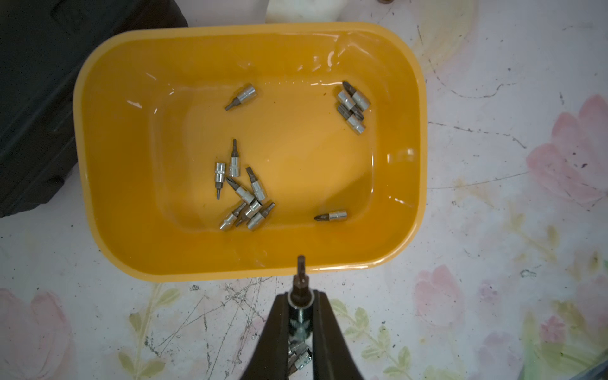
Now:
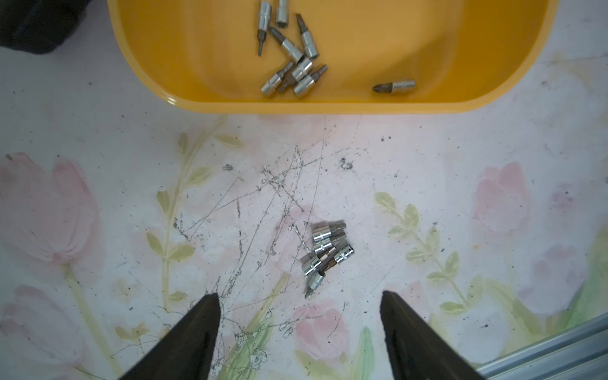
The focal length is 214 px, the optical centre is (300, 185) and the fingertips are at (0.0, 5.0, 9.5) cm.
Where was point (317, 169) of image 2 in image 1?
[274, 283]
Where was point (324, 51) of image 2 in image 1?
[271, 192]
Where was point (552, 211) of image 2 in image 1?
[482, 304]
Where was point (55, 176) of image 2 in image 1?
[33, 307]
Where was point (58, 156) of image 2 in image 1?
[38, 289]
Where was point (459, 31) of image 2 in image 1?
[376, 172]
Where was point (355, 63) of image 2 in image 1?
[297, 199]
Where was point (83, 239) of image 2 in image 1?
[56, 364]
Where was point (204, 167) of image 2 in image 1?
[173, 288]
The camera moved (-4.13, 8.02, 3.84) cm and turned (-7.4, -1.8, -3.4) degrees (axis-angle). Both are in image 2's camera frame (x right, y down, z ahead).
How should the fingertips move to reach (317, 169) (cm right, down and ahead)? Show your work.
In image 1: (274, 283)
Lens distortion: small, but non-square pixels can throw off triangulation
Depth by eye ≈ 20.0 cm
Right of the camera = (x - centre x) · depth / focal length = (317 - 300) · 20.0 / 214 = 1.6 cm
Down from the camera = (y - centre y) · depth / focal length = (169 - 185) · 20.0 / 214 = -1.5 cm
Offset = (right, down, depth) - fingertips = (1.6, -1.5, 20.0) - (0.0, 5.0, 9.5) = (1.6, -6.5, 10.5) cm
Between the fingers? no
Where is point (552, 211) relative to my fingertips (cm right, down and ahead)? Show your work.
In image 1: (482, 304)
Lens distortion: small
Without the rotation = (482, 304) rotated by (7.4, 1.8, 3.4) degrees = (475, 283)
Shift in x = 475 - 552 = -77 px
Pixels from centre = 475 - 300 = 175 px
Depth = (focal length · move right - pixels from centre · move ahead) / shift = (214 · (-4.13) - 175 · 3.84) / (-77) = (-883.82 - 672) / (-77) = -1555.82 / (-77) = 20.2 cm
Right of the camera ≈ 24.0 cm
Down from the camera ≈ 2.4 cm
Offset = (right, down, depth) - fingertips = (24.0, 2.4, 20.2) - (0.0, 5.0, 9.5) = (24.0, -2.6, 10.7) cm
Between the fingers? no
